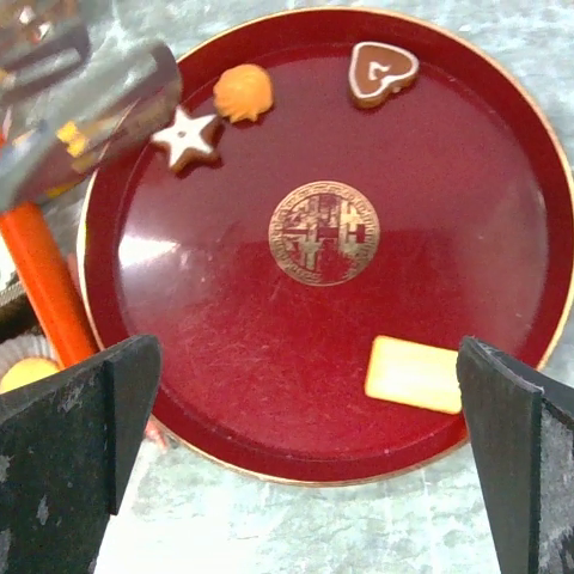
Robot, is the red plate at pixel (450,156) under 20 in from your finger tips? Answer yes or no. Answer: yes
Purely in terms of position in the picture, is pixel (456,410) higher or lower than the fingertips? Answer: lower
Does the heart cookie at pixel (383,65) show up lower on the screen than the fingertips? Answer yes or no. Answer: no
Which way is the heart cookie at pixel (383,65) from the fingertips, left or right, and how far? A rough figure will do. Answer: 4 cm to the right
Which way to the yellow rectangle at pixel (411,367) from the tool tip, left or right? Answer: right
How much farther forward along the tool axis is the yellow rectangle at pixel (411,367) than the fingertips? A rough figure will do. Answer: 8 cm
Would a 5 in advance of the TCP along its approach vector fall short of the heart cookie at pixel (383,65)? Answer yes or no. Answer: yes
